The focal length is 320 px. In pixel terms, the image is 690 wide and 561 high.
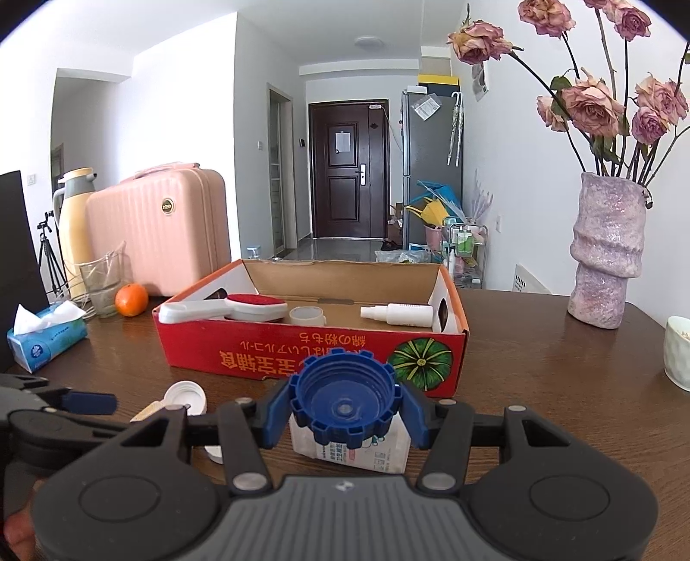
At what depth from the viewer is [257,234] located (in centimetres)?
314.2

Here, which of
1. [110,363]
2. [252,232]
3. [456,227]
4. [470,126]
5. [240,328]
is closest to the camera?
[240,328]

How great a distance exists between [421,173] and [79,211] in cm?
273.6

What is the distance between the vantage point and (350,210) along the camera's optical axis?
457.7 cm

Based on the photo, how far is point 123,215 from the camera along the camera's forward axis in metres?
0.47

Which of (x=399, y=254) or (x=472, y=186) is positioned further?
(x=399, y=254)

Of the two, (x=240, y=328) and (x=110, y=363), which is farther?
(x=110, y=363)

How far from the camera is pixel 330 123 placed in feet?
13.37

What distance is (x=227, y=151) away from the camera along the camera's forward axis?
2409 millimetres

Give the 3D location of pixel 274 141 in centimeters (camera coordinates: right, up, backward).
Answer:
(-85.7, 204.4, -341.4)

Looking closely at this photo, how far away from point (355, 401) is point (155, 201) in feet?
1.67

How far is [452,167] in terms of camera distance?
2602mm

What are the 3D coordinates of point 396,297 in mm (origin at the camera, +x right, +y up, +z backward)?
(77, 23, -488)

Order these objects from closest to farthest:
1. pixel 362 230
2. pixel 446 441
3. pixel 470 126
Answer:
pixel 446 441 < pixel 470 126 < pixel 362 230

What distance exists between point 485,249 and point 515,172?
61.6 centimetres

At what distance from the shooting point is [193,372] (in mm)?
331

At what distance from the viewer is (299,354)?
292 mm

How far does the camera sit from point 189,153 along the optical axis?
2439mm

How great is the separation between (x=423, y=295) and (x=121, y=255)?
1.801 feet

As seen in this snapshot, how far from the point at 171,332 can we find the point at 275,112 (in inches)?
156.12

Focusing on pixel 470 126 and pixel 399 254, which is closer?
pixel 470 126

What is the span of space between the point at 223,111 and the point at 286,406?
2964 mm

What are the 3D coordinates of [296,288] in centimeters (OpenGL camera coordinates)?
(-7.9, 3.8, -51.2)
